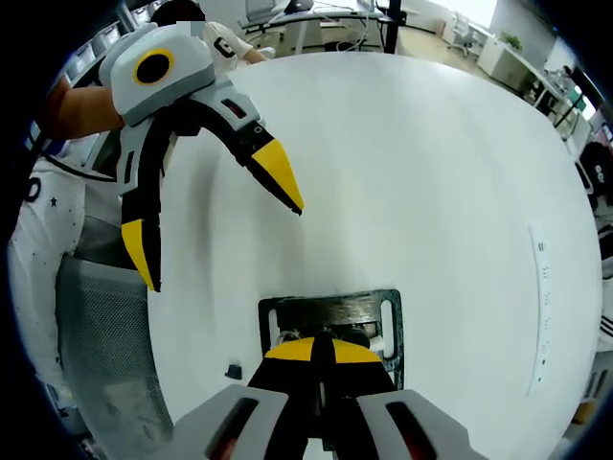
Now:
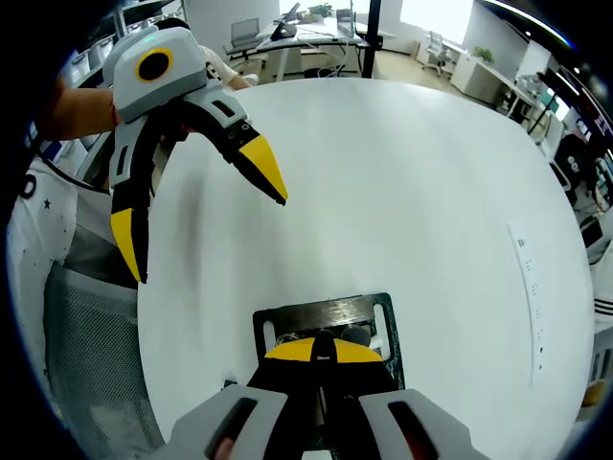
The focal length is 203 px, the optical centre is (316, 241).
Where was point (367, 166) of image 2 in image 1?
[386, 151]
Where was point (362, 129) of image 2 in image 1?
[383, 111]
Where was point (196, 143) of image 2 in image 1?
hidden
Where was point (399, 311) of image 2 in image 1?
[407, 310]
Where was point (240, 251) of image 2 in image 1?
[250, 238]
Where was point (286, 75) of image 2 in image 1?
[306, 48]
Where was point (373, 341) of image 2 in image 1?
[373, 343]
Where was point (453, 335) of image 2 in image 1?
[457, 339]
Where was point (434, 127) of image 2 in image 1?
[459, 114]
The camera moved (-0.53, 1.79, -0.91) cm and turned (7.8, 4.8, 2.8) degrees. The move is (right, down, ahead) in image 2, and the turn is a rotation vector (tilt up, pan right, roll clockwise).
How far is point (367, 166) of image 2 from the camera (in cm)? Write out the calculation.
Match in image 1: (386, 151)
Lens distortion: too large to triangulate
Depth by eye ≈ 26.1 cm
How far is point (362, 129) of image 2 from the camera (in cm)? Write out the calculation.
Match in image 1: (383, 111)
Lens distortion: too large to triangulate
Depth by eye ≈ 29.5 cm
